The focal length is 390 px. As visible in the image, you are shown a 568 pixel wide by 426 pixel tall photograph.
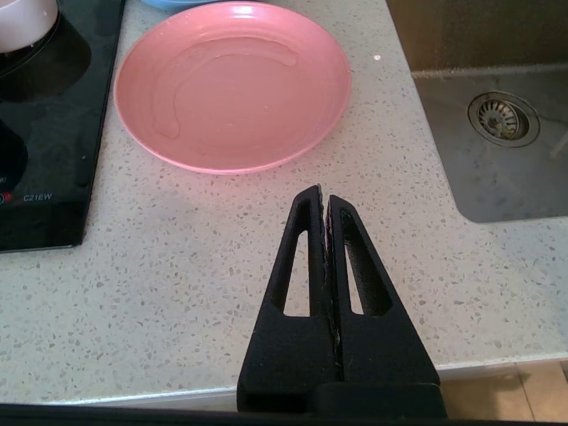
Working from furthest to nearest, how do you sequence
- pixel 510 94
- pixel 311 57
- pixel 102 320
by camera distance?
pixel 510 94
pixel 311 57
pixel 102 320

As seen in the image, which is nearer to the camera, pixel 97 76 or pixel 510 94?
pixel 97 76

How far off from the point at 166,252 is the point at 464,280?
22.0 centimetres

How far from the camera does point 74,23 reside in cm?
40.9

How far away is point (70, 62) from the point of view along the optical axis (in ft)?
1.251

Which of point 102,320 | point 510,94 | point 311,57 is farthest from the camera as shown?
point 510,94

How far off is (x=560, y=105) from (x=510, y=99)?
3.35 inches

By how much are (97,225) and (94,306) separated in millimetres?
64

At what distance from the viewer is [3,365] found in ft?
0.823

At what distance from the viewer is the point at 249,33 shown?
40.0 cm

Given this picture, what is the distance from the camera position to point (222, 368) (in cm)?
24.9

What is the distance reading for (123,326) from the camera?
0.862 ft

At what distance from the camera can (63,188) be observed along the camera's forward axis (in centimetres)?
31.1

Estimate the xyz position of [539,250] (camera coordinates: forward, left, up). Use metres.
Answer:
(0.288, -0.193, -0.029)

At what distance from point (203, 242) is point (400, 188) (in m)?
0.163

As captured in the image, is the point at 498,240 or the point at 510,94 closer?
the point at 498,240

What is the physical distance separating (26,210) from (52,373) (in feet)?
0.427

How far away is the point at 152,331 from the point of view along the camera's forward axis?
0.857ft

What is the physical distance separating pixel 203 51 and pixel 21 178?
20.7 centimetres

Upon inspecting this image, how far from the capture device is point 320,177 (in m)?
0.319

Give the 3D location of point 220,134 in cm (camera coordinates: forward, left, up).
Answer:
(34.0, 5.5, 6.9)

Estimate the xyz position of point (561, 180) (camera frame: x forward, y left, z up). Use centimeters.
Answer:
(58.7, -42.8, 4.9)
